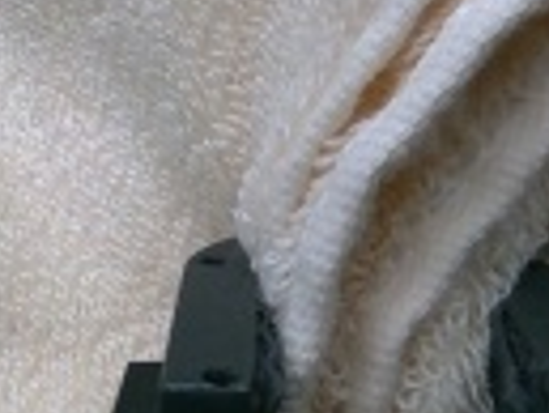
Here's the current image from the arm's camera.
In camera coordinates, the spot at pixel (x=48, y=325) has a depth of 5in.
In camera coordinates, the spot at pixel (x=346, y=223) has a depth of 3in.
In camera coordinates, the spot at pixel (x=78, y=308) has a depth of 5in.
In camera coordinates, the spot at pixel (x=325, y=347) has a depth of 3in.
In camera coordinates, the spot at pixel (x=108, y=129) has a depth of 5in.
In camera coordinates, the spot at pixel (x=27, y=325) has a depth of 5in.
